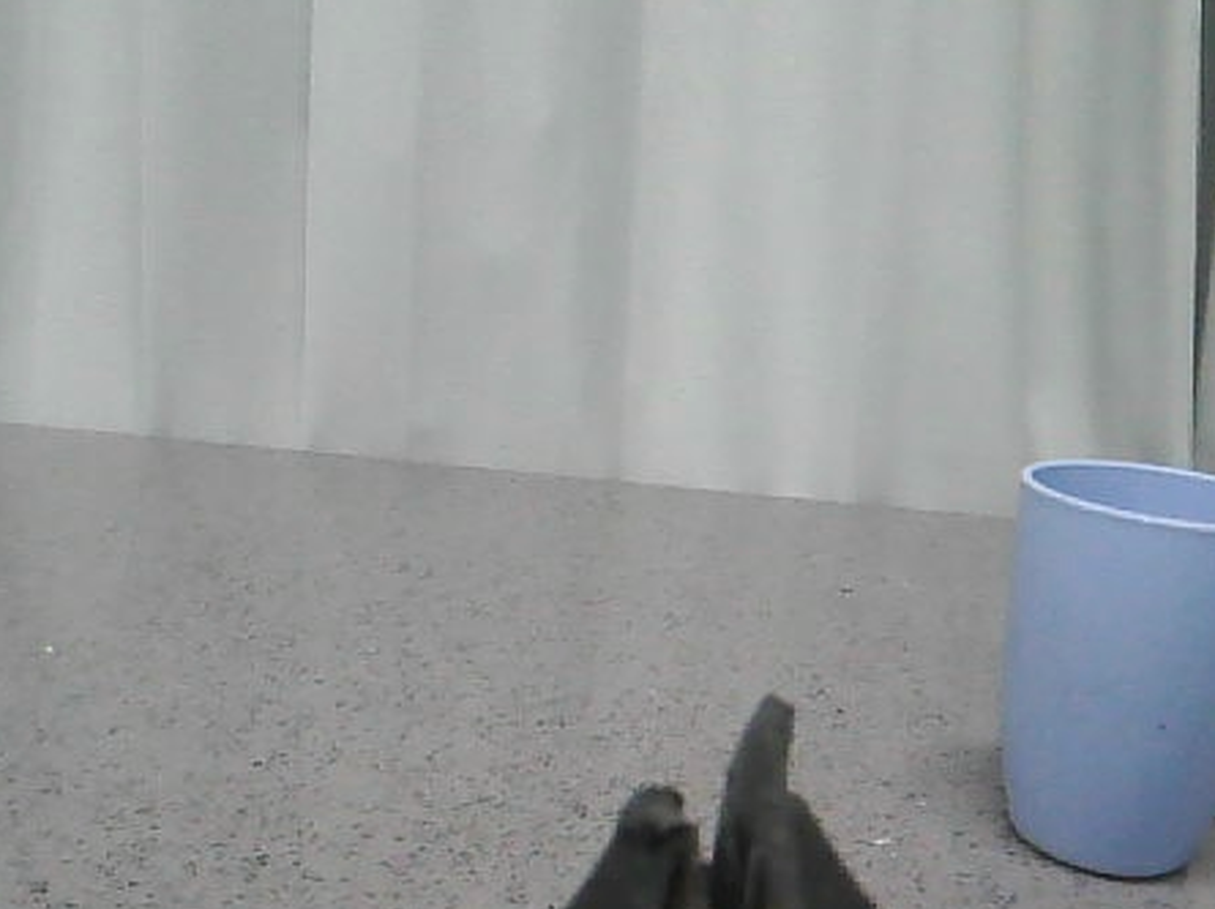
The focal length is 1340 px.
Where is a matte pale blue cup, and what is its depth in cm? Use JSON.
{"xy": [1156, 574], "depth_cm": 33.8}
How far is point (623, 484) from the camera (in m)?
0.79
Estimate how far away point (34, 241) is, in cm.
73.8
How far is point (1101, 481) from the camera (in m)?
0.40
